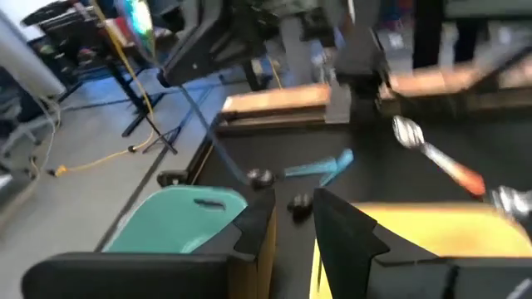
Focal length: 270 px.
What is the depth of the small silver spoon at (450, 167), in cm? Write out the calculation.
True size ≈ 19.4 cm
Edges: (393, 121), (484, 194)
Size in the image = √((484 − 393)² + (194 − 121)²) = 117 px
Depth = focal length × true size / size in the image = 270 × 19.4 / 117 = 44.8 cm
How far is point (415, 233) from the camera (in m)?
0.327
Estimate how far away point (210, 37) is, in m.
0.191
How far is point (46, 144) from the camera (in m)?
3.097
